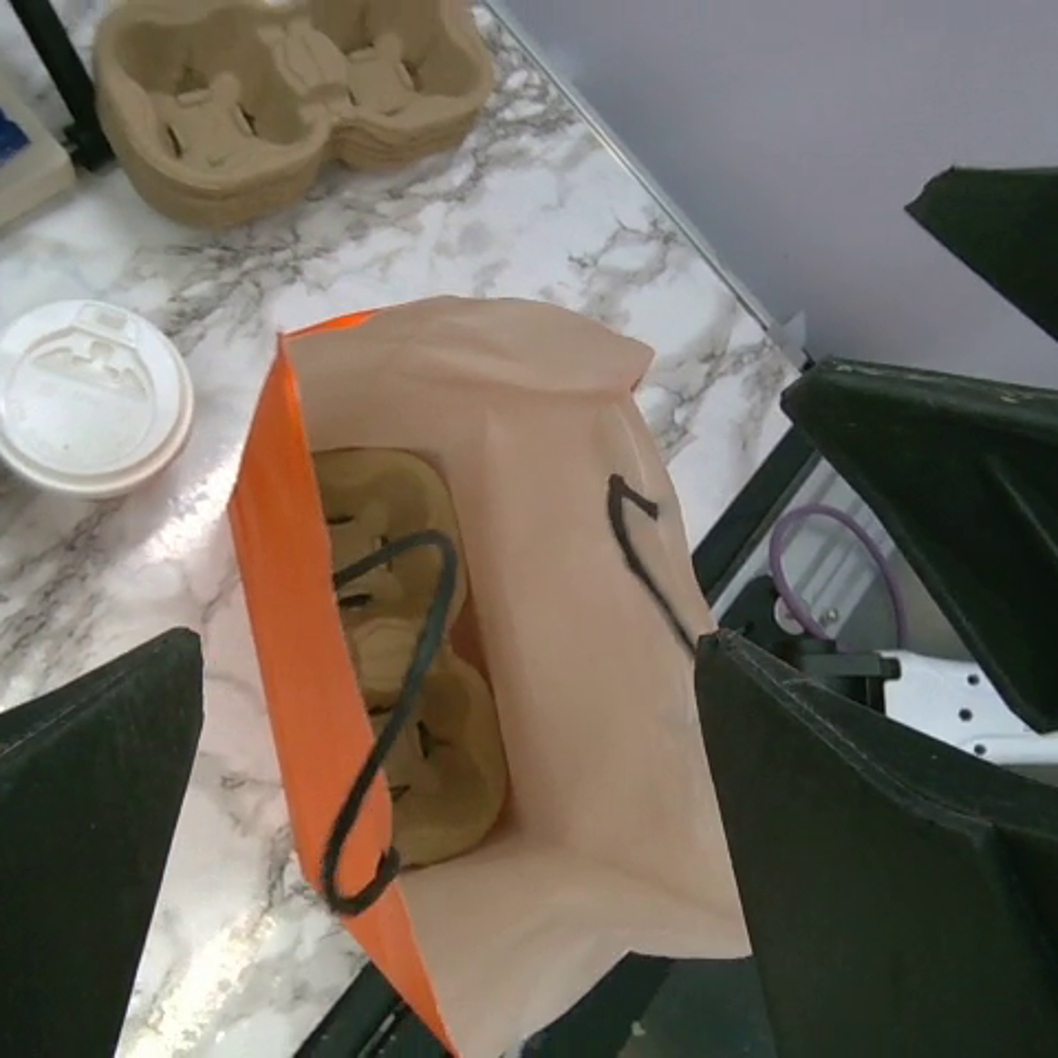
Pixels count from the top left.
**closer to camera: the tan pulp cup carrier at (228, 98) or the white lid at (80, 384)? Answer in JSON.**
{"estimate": "white lid"}

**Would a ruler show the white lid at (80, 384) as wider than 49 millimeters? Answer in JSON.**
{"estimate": true}

